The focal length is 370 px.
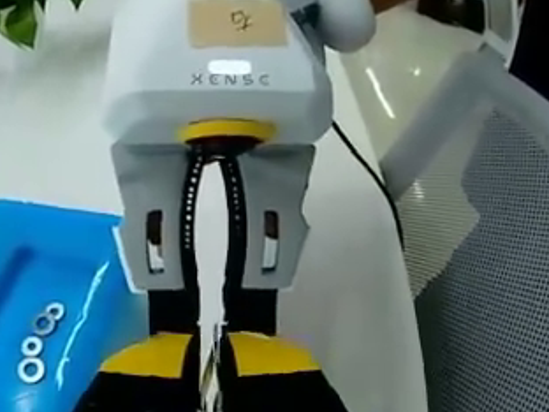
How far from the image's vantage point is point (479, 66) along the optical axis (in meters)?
0.303

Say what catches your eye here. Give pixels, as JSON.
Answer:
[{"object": "tweezers", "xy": [208, 397]}]

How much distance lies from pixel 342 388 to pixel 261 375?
16.6cm

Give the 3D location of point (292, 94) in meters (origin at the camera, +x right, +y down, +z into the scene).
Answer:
(0.005, -0.027, 0.088)

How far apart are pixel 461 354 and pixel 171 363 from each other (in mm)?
249

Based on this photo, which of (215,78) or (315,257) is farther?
(315,257)

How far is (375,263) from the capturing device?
0.305 metres

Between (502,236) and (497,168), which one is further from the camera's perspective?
(497,168)

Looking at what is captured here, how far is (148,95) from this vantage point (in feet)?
0.266

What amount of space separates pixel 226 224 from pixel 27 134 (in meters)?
0.293

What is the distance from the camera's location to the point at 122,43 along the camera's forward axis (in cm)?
8.6

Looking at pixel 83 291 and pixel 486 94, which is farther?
pixel 486 94

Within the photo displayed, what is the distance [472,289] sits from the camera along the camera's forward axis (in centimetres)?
26.9

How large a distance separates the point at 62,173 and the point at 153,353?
31.7 centimetres

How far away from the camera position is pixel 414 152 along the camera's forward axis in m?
0.382

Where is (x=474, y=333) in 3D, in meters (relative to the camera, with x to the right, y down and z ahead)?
(0.158, 0.101, 0.248)

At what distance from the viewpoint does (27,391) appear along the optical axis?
178 mm

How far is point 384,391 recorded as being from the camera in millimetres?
220
